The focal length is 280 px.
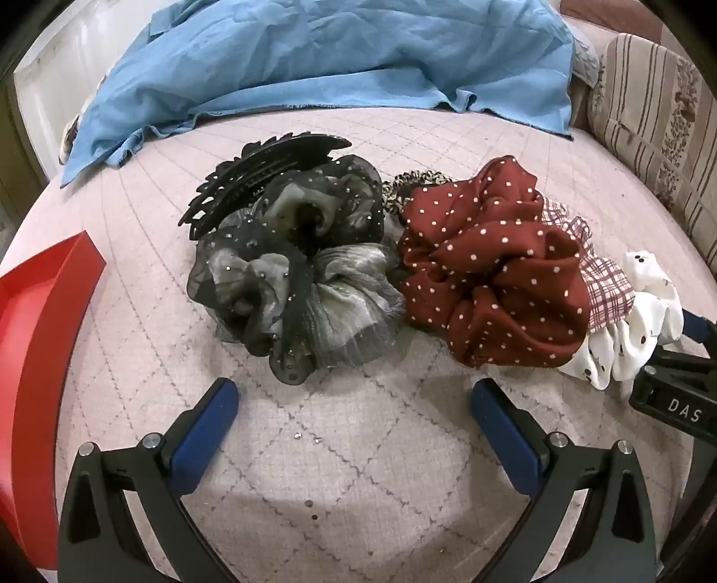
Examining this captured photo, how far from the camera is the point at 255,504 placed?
0.077m

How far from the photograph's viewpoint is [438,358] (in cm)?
11.7

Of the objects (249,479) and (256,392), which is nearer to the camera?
(249,479)

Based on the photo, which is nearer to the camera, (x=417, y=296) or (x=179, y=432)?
(x=179, y=432)

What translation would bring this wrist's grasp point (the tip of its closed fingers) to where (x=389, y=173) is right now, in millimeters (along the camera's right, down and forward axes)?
(26, -134, 68)

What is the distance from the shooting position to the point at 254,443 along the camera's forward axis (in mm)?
91

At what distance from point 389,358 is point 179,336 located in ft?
0.328

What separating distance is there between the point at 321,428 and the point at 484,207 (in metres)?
0.103

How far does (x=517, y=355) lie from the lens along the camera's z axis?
8.1 cm

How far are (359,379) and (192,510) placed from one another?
0.092 m

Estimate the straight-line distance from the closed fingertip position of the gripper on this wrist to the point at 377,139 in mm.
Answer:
218

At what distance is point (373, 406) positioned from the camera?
10.4 cm

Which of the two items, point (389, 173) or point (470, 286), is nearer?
point (470, 286)

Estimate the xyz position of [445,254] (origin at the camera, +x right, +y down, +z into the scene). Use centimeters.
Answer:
(3.0, -1.5, 8.8)

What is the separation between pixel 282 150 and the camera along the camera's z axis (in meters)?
0.125

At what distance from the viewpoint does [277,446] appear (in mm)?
91

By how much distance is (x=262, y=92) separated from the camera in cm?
29.4

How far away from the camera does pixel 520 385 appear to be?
0.110m

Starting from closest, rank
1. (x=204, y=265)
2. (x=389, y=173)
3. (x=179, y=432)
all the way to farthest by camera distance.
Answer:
1. (x=179, y=432)
2. (x=204, y=265)
3. (x=389, y=173)

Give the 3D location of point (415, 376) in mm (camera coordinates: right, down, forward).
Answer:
(25, 32, 112)

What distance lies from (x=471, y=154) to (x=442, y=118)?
110mm

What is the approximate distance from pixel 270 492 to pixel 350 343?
65mm

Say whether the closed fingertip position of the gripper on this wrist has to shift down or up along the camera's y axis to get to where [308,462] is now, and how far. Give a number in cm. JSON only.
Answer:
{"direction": "down", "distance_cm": 2.6}

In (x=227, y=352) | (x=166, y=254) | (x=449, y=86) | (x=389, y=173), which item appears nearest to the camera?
(x=227, y=352)

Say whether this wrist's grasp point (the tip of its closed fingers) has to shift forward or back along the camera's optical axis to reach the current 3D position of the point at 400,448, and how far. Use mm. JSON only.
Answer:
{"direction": "back", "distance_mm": 36}

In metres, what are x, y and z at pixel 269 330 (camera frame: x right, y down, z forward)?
(-0.027, 0.009, 0.083)

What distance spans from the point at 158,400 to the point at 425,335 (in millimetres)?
127
